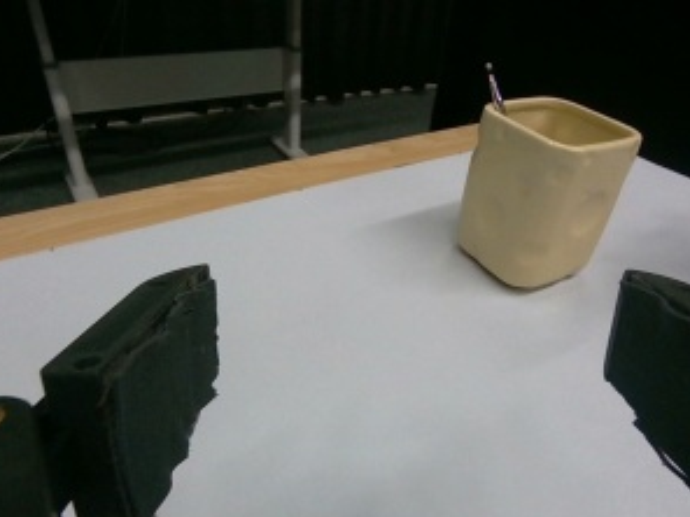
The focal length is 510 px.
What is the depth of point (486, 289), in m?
0.36
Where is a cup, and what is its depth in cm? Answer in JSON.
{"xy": [555, 152], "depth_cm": 29.4}
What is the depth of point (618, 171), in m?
0.32
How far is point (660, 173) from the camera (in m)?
0.56
